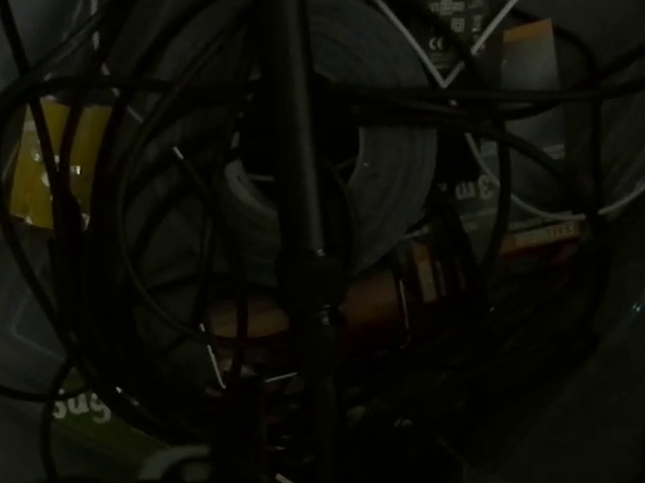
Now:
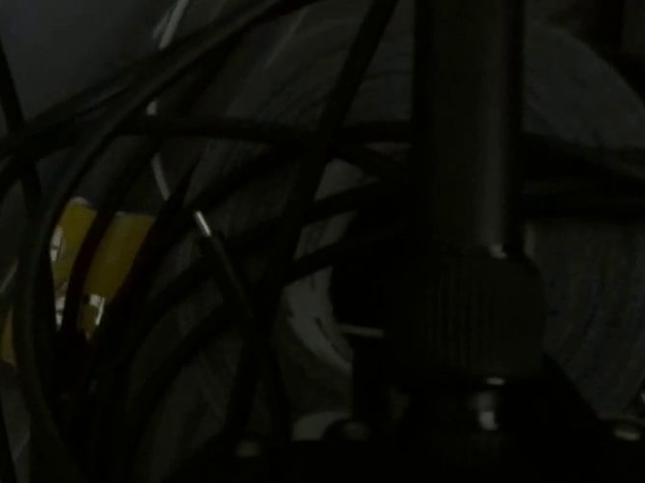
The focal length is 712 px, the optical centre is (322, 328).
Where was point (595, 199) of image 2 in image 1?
[393, 115]
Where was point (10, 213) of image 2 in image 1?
[11, 118]
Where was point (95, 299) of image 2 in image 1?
[78, 169]
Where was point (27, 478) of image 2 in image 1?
[51, 291]
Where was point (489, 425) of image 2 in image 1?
moved
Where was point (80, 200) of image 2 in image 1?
[50, 97]
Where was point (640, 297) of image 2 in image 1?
[417, 166]
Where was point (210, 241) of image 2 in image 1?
[172, 141]
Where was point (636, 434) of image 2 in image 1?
on the gripper
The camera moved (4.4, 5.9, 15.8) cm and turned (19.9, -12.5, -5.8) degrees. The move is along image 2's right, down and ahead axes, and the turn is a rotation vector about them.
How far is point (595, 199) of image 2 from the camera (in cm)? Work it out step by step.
In image 1: (393, 115)
Lens distortion: small
Without the rotation = (393, 115) rotated by (-19.9, 12.5, 5.8) degrees = (560, 381)
Parallax in y = 381 − 199 = 182 px
Pixels from centre = 381 − 328 = 53 px
Depth = (focal length × move down − pixels from centre × move ahead) / parallax = (712 × 5.9 − 53 × 15.8) / 182 = (4200.8 − 837.4) / 182 = 3363.4 / 182 = 18.5 cm
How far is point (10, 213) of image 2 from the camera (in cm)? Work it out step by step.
In image 1: (11, 118)
Lens distortion: small
Without the rotation = (11, 118) rotated by (-19.9, 12.5, 5.8) degrees = (201, 357)
Parallax in x = 201 − 10 = 191 px
Pixels from centre = 201 − 322 = -121 px
Depth = (focal length × move right − pixels from centre × move ahead) / parallax = (712 × 4.4 − (-121) × 15.8) / 191 = (3132.8 − (-1911.8)) / 191 = 5044.6 / 191 = 26.4 cm
